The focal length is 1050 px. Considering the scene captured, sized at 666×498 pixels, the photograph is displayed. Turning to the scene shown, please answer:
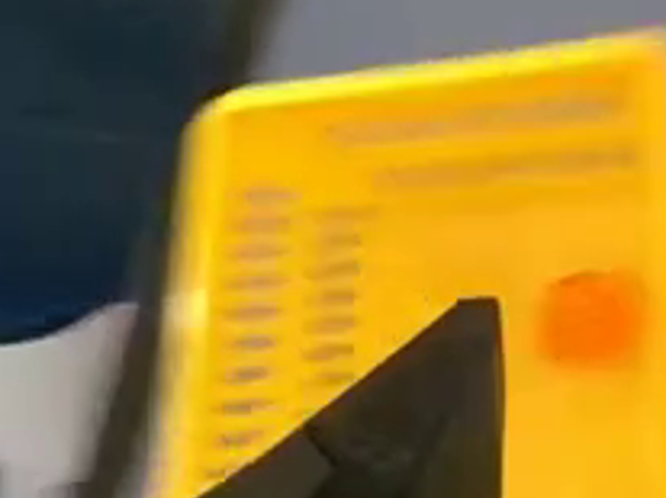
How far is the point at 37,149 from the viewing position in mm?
595

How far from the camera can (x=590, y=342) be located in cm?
23.9

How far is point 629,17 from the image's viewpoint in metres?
0.25

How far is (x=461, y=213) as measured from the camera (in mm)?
264

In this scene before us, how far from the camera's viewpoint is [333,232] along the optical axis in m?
0.27

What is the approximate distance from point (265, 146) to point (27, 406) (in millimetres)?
965

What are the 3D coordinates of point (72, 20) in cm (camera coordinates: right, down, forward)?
(-13.9, -12.7, 60.9)

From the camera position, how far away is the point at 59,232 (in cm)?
60.7

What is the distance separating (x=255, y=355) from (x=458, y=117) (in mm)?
70

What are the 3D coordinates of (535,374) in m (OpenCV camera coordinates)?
(0.048, 0.030, 0.246)

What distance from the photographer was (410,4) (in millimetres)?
291

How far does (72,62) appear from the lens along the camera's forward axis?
23.61 inches

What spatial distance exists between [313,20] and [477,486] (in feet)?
0.78

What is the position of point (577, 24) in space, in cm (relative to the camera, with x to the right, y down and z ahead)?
(6.2, -5.8, 25.8)

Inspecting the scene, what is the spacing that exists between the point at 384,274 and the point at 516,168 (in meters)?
0.05

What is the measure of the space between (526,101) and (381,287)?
7.6 cm

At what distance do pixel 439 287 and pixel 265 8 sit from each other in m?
0.11

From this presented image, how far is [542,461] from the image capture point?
0.791 ft
